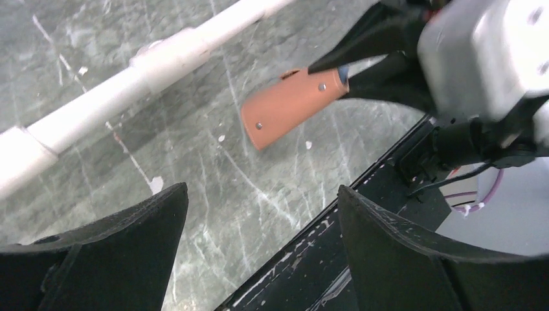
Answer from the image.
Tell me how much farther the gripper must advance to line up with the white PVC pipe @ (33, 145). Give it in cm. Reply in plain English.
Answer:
The forward distance from the fingertips along the tool axis to the white PVC pipe @ (33, 145) is 3.9 cm.
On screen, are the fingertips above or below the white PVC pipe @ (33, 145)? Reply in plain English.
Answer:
The fingertips appear below the white PVC pipe @ (33, 145) in the frame.
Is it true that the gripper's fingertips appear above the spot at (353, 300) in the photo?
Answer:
Yes.
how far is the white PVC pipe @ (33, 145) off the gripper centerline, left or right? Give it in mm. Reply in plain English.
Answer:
The lateral shift required before the jaws line up with the white PVC pipe @ (33, 145) is 153 mm to the left.
